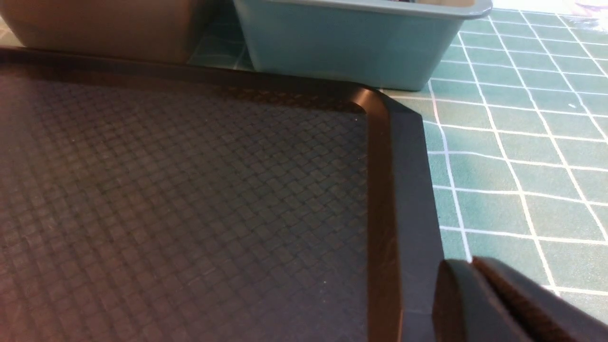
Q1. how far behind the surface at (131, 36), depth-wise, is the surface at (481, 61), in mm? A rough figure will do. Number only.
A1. 69

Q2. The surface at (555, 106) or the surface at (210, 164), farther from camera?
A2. surface at (555, 106)

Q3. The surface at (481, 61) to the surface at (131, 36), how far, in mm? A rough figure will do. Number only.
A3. 349

